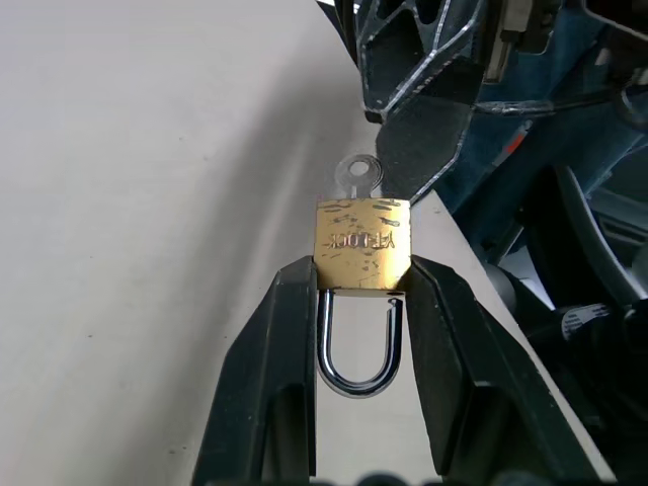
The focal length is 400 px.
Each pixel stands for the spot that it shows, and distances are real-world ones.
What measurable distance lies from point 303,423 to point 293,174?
19.2cm

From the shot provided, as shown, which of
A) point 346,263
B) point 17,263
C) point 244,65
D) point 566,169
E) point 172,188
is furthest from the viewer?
point 566,169

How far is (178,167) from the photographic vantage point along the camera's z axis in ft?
0.71

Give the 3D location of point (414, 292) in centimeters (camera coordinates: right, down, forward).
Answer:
(2.0, 1.1, 9.0)

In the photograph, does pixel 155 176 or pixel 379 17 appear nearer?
pixel 379 17

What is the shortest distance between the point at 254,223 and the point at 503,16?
0.464 feet

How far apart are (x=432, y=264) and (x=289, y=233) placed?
5.13 inches

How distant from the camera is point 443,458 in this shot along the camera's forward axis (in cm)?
6.9

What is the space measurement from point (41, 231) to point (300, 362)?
0.510ft

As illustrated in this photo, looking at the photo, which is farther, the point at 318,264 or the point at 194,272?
the point at 194,272

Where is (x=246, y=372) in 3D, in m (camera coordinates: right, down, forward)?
(-0.012, 0.021, 0.064)

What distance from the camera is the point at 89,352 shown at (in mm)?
142

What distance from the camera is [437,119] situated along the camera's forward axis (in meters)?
0.10

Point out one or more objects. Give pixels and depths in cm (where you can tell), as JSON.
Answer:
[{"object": "shackle", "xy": [356, 344]}, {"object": "key", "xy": [356, 177], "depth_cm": 10.6}, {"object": "brass padlock", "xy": [360, 248], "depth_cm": 9.2}]

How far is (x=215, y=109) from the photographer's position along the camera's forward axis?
0.847ft

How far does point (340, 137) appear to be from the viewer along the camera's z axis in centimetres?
28.1

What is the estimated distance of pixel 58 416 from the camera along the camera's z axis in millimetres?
127

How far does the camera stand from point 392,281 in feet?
0.29
